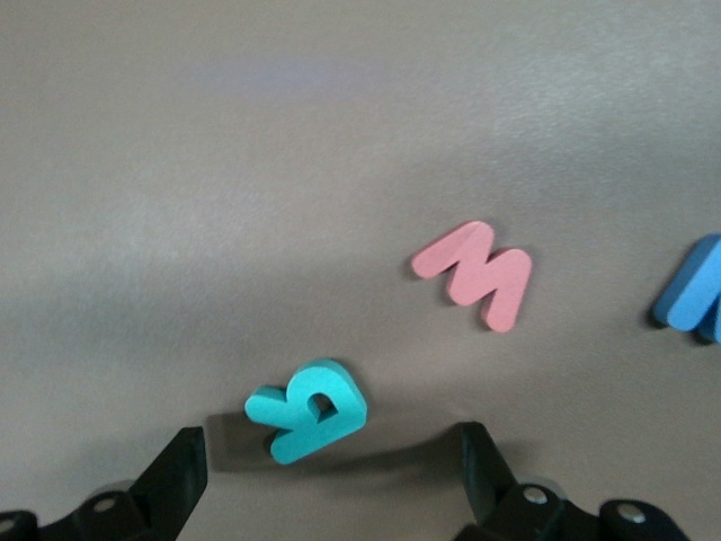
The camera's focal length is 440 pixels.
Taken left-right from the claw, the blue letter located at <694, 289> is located 107 mm right.
